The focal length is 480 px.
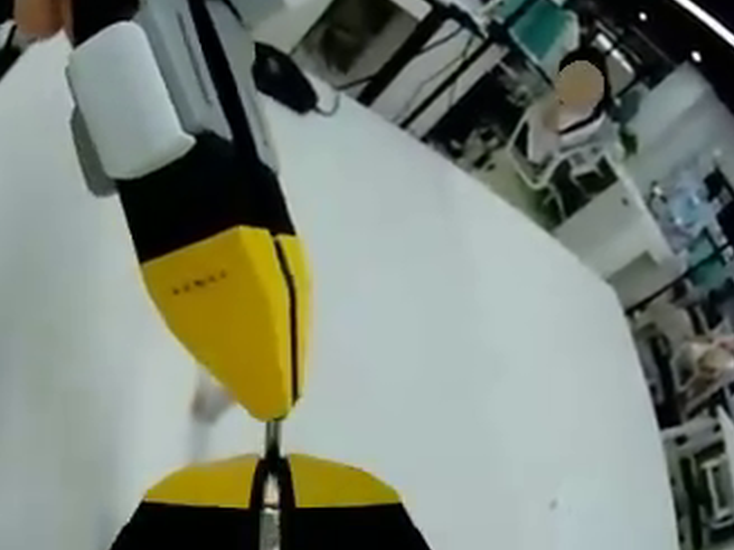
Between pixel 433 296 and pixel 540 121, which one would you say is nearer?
pixel 433 296

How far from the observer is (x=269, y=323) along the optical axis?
100 mm

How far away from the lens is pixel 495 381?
0.47m

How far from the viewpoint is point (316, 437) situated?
11.30 inches

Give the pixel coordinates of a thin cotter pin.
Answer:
[274, 432]

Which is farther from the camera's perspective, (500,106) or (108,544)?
(500,106)

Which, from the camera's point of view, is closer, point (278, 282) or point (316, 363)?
point (278, 282)

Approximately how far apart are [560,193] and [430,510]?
374.7cm

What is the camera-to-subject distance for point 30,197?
226mm

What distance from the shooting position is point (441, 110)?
7.253 feet

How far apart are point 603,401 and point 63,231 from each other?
28.94 inches

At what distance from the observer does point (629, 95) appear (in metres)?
4.88

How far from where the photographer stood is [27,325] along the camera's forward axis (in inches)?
7.65

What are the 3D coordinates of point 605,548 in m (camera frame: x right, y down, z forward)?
(0.324, 0.342, 0.476)

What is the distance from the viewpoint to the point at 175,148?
0.288ft

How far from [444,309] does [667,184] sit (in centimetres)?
530.3

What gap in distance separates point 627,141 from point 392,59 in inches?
150.81

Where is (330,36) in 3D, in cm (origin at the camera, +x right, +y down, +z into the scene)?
(-15.4, -130.0, 237.0)
